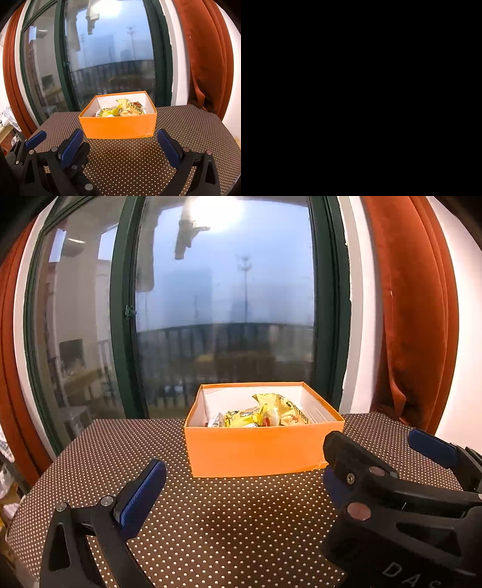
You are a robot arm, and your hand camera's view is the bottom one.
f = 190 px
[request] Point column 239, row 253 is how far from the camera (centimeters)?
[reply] Around 56.8 centimeters.
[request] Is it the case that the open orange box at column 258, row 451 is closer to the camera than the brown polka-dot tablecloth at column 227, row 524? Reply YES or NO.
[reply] NO.
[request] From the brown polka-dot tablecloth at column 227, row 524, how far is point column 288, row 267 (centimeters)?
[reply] Around 78.7 centimeters.
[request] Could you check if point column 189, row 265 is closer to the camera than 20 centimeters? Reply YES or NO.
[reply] NO.
